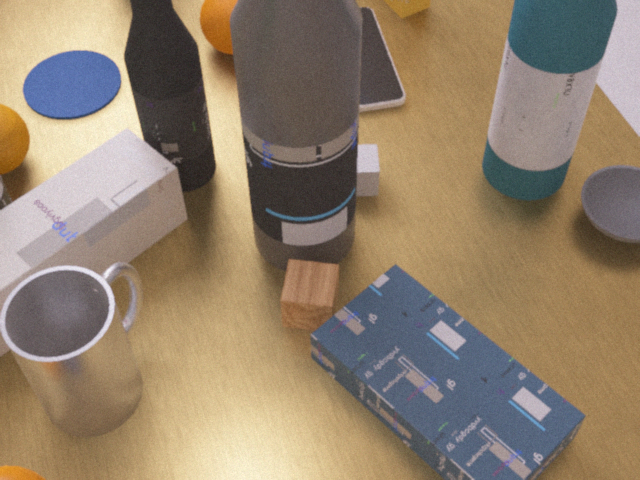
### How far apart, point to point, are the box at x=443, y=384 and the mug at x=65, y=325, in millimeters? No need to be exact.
283

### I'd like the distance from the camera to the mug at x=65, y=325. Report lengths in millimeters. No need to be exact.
671

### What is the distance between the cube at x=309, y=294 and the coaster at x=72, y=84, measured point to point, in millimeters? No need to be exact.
365

